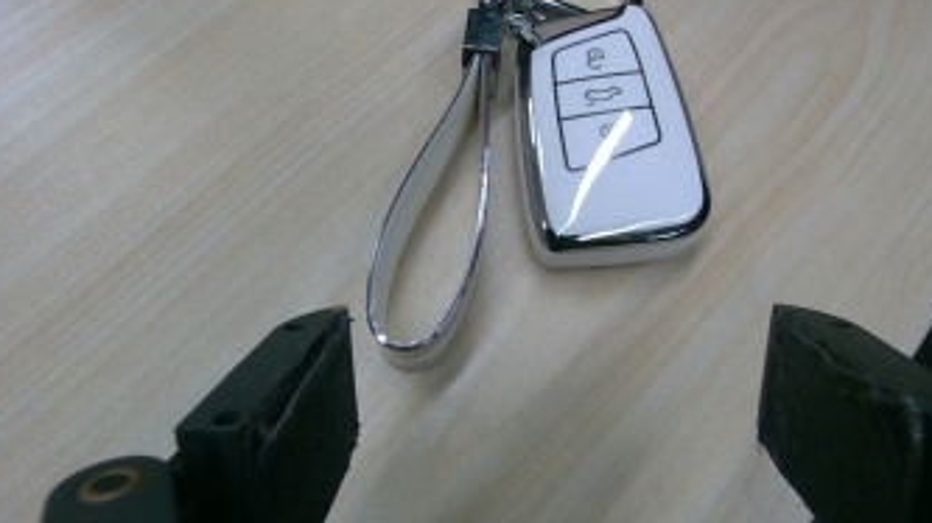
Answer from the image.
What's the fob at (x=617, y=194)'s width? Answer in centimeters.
4 cm

